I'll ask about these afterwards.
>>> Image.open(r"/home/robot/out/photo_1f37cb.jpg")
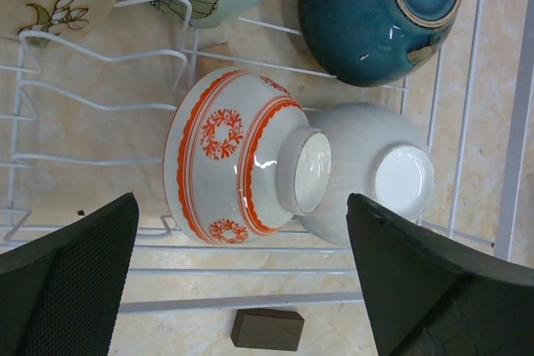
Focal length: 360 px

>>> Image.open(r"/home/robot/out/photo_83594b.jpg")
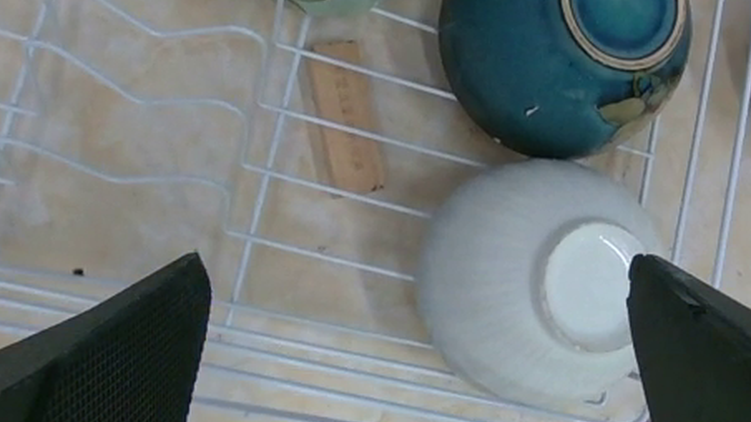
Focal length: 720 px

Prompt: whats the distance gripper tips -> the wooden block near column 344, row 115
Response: about 0.211 meters

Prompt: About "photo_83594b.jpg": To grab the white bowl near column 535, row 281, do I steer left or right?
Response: right

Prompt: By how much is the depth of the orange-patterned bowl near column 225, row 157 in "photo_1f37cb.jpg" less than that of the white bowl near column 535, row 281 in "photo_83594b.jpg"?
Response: 0.107 meters

